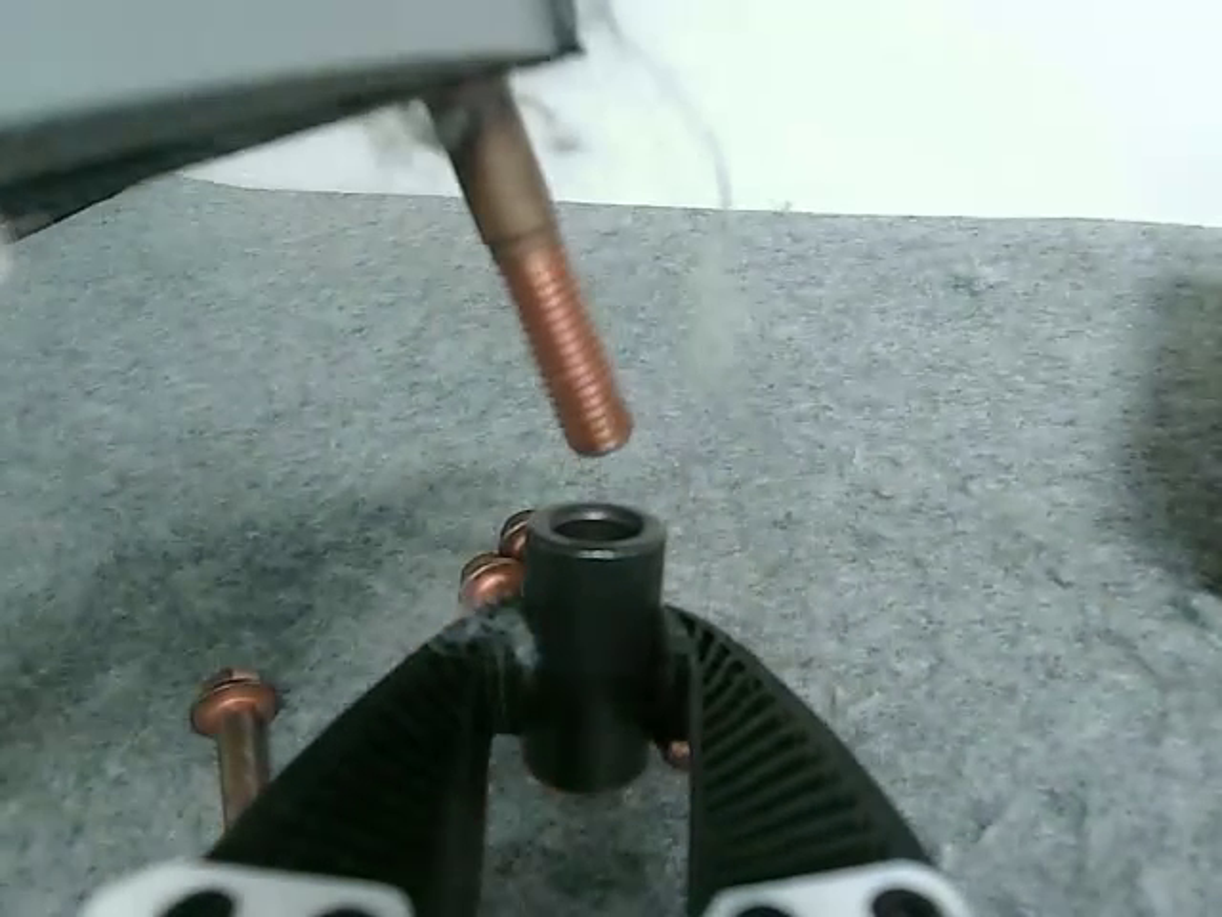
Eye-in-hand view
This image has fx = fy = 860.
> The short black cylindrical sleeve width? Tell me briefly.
17 millimeters wide.
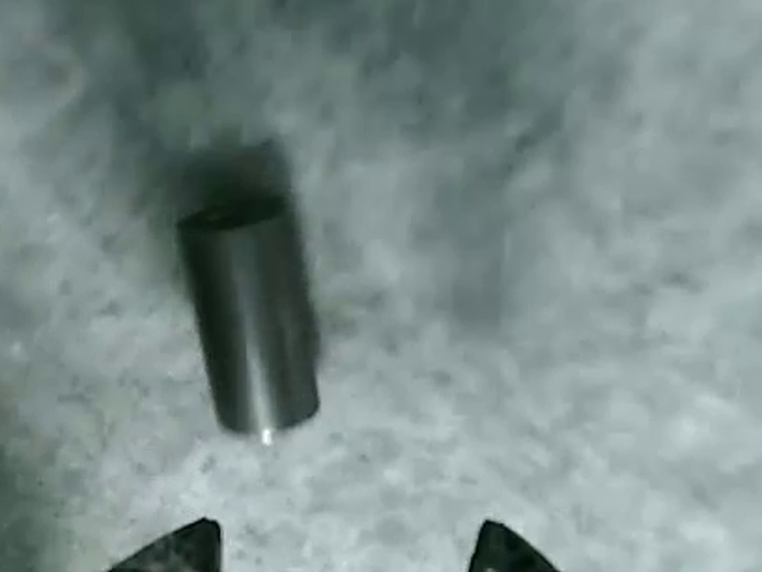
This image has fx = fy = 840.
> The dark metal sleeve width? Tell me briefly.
19 millimeters wide.
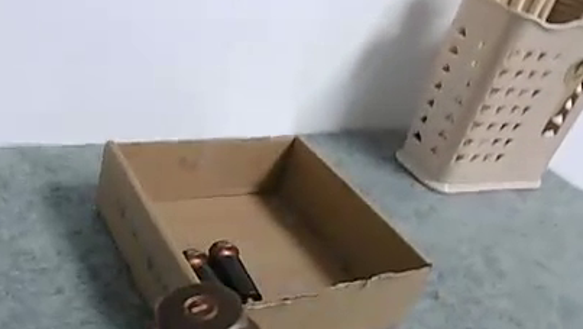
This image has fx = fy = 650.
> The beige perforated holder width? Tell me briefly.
149 millimeters wide.
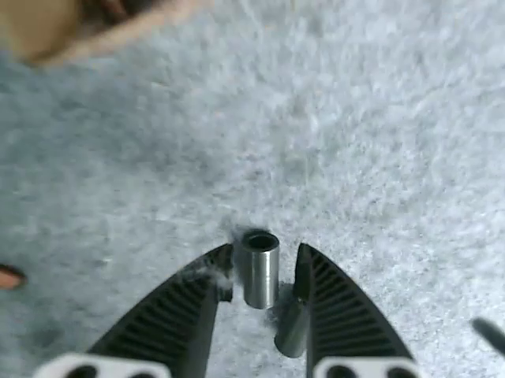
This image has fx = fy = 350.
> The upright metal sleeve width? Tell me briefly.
17 millimeters wide.
